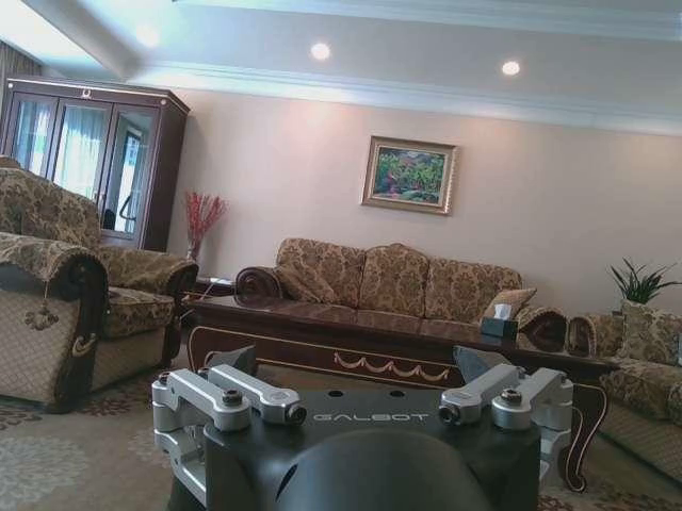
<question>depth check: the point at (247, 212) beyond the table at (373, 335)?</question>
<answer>Yes.</answer>
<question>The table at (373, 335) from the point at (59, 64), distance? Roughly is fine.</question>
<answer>About 421 centimetres.</answer>
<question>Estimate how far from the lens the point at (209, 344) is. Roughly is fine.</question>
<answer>About 171 centimetres.</answer>
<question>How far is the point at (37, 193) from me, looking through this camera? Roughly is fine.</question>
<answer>About 211 centimetres.</answer>
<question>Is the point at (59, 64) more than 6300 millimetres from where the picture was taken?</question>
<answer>No.</answer>
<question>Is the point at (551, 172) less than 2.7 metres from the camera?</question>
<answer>No.</answer>
